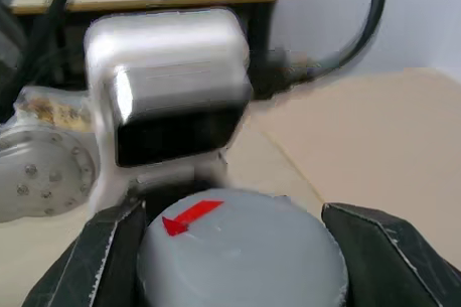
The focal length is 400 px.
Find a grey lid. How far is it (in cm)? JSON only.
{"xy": [245, 290], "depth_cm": 8.0}
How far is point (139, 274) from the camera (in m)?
0.09
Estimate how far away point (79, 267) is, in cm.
6.7
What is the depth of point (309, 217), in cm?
10.0
